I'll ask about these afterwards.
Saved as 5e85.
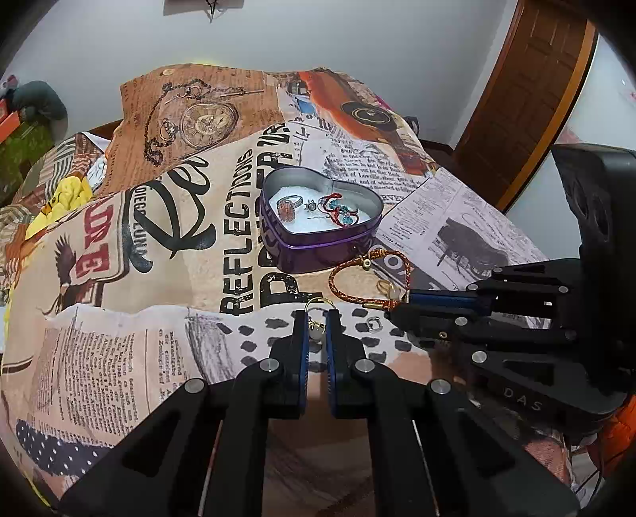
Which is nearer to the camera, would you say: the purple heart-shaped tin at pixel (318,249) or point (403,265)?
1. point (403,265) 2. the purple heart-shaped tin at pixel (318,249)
2.

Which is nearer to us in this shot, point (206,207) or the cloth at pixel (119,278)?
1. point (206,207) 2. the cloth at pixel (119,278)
2.

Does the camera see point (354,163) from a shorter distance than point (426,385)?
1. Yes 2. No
2.

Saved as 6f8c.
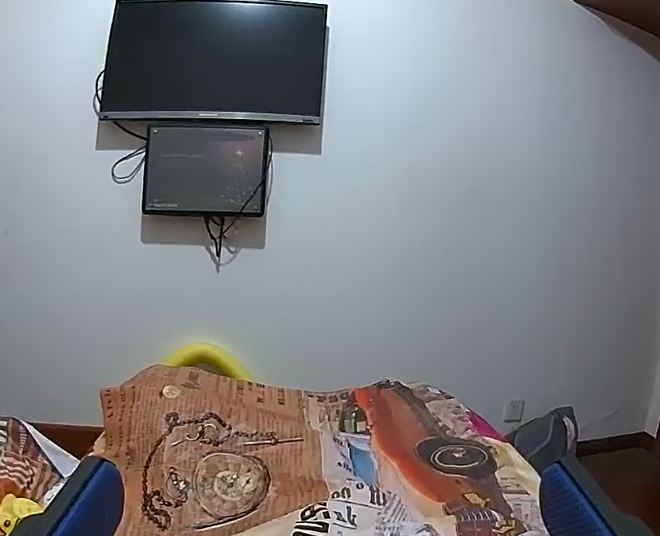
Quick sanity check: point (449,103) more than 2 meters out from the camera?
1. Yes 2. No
2.

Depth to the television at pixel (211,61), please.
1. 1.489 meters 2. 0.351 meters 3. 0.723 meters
1.

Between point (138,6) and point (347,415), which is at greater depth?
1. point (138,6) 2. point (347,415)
1.

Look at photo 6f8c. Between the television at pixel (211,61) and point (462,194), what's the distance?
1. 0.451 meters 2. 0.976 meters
2.

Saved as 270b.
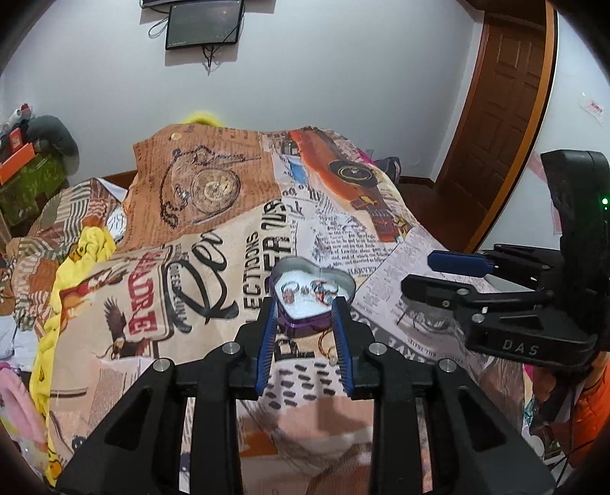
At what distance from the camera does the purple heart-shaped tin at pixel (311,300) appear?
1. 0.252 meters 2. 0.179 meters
1.

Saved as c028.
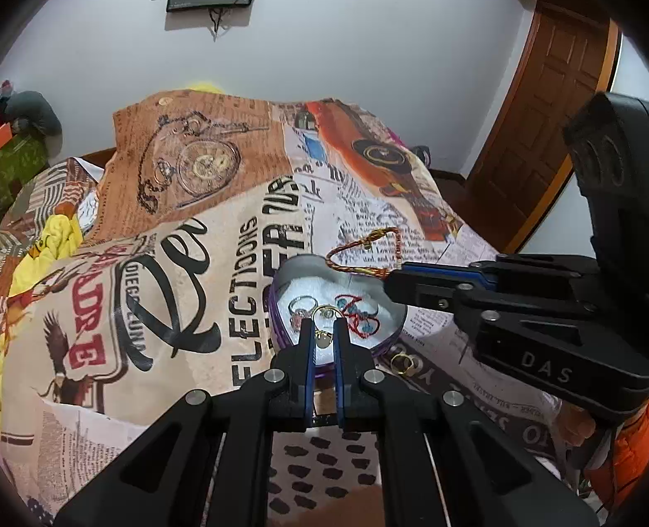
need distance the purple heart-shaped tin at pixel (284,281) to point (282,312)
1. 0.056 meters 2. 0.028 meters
2.

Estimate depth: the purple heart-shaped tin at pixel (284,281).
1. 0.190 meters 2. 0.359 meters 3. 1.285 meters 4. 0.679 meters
1.

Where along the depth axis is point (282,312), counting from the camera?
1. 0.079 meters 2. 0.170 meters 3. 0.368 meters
2.

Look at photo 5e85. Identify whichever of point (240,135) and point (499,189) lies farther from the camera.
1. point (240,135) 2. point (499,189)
2.

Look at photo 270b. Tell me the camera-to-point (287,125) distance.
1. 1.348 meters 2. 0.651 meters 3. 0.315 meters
1.

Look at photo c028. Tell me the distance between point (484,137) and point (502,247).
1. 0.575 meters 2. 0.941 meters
2.

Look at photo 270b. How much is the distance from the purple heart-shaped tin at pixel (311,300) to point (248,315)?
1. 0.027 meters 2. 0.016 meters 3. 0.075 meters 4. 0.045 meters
3.

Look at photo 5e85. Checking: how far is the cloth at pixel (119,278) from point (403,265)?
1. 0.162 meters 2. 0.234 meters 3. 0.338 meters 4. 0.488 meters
2.

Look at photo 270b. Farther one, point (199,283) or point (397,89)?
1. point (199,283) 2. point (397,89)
2.

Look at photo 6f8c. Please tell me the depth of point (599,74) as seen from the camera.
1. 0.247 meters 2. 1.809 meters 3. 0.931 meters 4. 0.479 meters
2.

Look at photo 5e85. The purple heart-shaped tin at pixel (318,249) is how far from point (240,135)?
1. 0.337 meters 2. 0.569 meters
1.

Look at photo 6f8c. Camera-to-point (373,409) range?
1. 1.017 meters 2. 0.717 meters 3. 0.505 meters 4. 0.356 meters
1.

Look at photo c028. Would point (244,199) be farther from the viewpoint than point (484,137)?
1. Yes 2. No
2.

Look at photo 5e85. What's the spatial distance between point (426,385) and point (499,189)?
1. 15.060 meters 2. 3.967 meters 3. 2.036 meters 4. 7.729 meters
3.

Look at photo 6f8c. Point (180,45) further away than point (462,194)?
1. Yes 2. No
2.

